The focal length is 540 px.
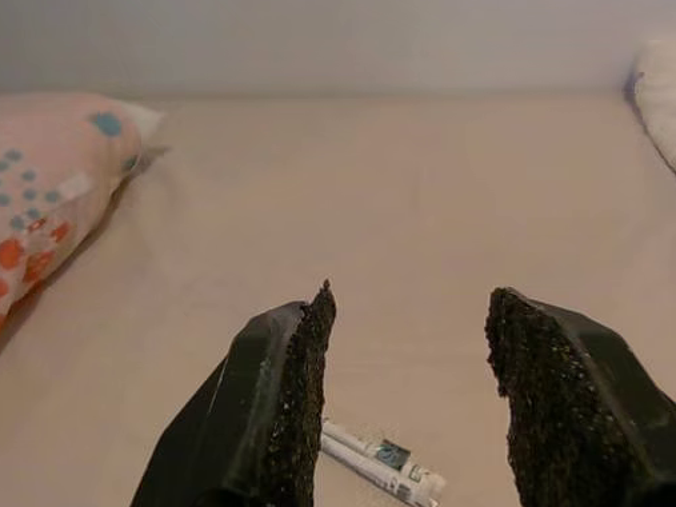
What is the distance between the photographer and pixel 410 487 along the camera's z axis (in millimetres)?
408

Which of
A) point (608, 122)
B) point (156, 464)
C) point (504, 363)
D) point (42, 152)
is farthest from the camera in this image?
point (608, 122)

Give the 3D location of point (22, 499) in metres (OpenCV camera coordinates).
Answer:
(-0.256, 0.199, 0.441)

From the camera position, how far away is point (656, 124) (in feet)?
2.618

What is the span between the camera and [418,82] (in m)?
0.978

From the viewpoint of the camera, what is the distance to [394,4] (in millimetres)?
908

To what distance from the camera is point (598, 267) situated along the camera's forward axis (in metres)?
0.595

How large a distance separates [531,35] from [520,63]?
4.7cm

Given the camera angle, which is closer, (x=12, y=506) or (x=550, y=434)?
(x=550, y=434)

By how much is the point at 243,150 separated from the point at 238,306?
1.167ft

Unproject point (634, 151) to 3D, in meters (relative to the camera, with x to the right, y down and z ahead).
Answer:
(0.431, -0.149, 0.777)

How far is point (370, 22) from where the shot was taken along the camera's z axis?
3.044 feet

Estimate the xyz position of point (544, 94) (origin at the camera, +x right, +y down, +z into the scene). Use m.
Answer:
(0.361, -0.278, 0.941)

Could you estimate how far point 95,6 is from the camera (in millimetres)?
968

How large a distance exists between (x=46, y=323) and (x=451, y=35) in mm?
753

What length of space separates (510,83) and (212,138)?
0.525 meters

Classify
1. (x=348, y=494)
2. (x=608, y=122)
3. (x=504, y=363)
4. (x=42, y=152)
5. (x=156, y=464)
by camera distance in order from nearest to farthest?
(x=156, y=464) → (x=504, y=363) → (x=348, y=494) → (x=42, y=152) → (x=608, y=122)

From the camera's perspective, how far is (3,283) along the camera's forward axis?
0.555m

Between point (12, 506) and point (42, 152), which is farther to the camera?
point (42, 152)

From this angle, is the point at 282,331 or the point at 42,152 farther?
the point at 42,152

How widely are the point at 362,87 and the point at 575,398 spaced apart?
0.980 m

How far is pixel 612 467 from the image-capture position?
0.198 ft

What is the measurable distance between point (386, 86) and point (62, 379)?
717mm
